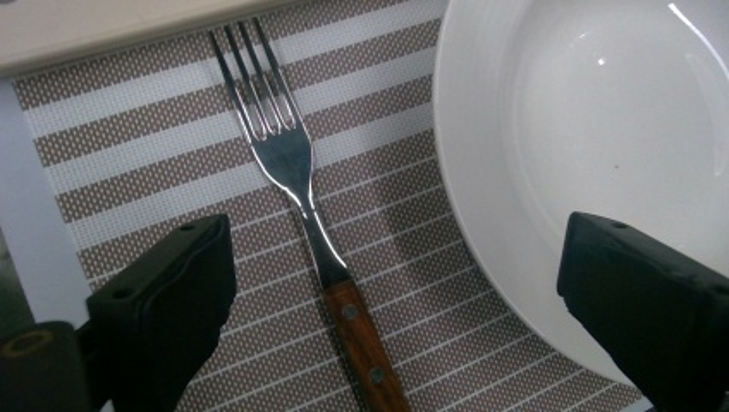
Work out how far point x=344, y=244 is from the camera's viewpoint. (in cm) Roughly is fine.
Approx. 16 centimeters.
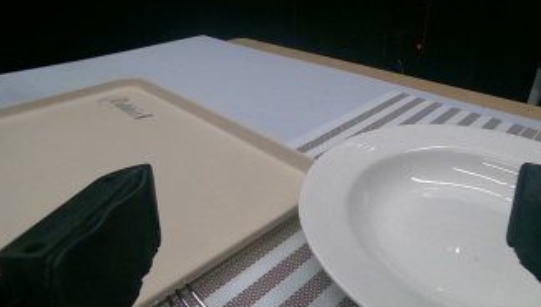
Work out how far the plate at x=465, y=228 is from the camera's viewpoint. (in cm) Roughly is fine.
Approx. 23 centimeters.
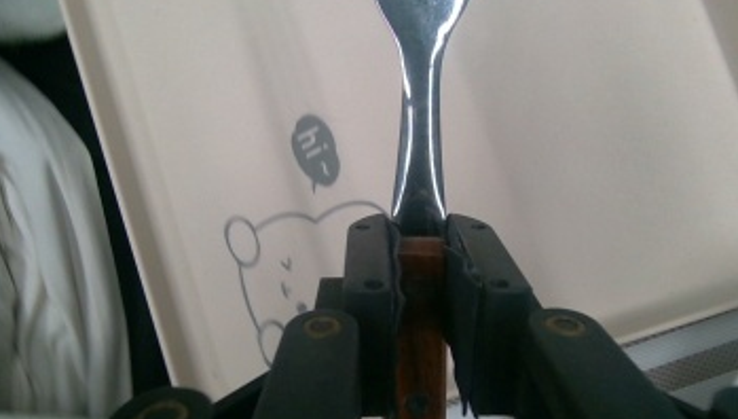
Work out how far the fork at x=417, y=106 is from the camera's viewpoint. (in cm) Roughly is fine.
Approx. 9 centimeters.
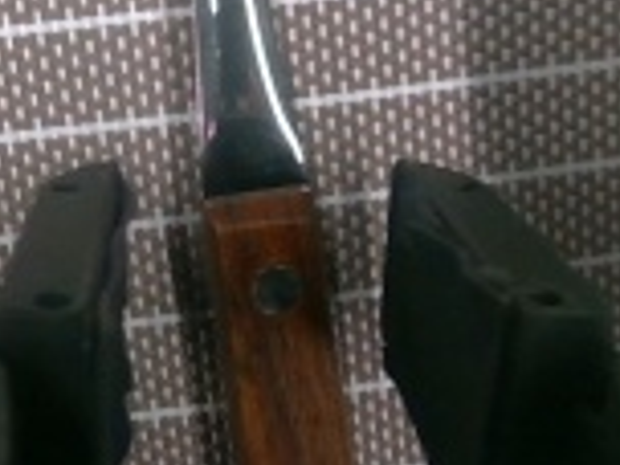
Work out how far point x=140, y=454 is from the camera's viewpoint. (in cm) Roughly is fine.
Approx. 12 centimeters.
